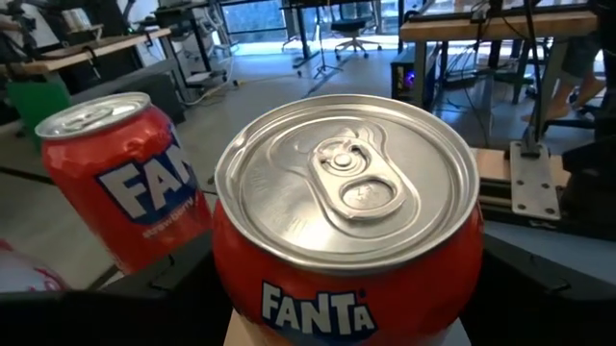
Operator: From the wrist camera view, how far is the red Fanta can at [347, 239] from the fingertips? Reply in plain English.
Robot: Distance from the claw tips to the red Fanta can at [347, 239] is estimated at 5.3 centimeters.
